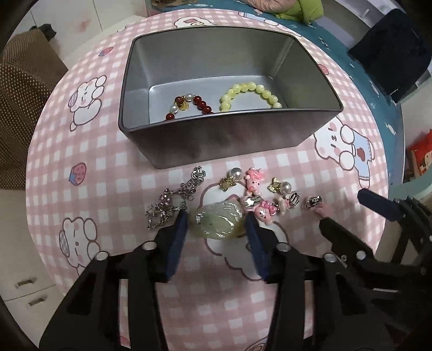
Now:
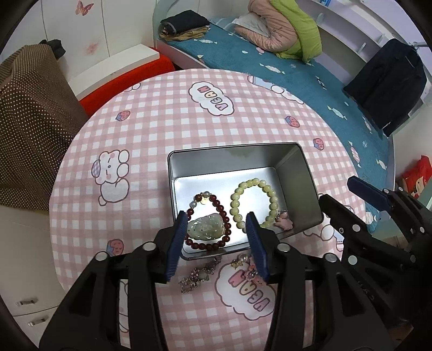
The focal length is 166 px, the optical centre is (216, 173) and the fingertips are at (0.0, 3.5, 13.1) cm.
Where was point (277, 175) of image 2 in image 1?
[276, 85]
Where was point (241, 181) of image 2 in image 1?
[233, 83]
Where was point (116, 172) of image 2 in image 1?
[91, 96]
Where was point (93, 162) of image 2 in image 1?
[71, 95]
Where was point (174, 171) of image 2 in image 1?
[146, 71]
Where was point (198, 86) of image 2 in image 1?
[184, 19]
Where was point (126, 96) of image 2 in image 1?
[110, 38]
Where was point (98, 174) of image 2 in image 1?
[73, 103]
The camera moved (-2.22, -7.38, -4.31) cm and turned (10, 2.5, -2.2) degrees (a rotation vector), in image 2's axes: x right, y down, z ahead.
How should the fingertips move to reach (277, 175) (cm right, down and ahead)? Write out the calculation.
Same point in image 1: (276, 85)
Lens distortion: too large to triangulate
Depth by eye ≈ 22.7 cm
Right of the camera ≈ 8.8 cm
Down from the camera ≈ 0.3 cm
From the fingertips = (right, down, depth) - fingertips = (8.8, 0.3, 22.7) - (0.0, 3.5, 13.1) = (8.8, -3.2, 9.6) cm
Would closing now pinch that exact spot? no
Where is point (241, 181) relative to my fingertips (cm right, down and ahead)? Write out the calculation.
Same point in image 1: (233, 83)
Lens distortion: too large to triangulate
Depth by eye ≈ 21.5 cm
Right of the camera = (x - centre x) × depth / focal length = (241 - 216) × 21.5 / 166 = 3.2 cm
Down from the camera = (y - centre y) × depth / focal length = (181 - 173) × 21.5 / 166 = 1.0 cm
From the fingertips = (right, down, depth) - fingertips = (3.2, 1.0, 21.5) - (0.0, 3.5, 13.1) = (3.2, -2.5, 8.4) cm
Would closing now pinch that exact spot? no
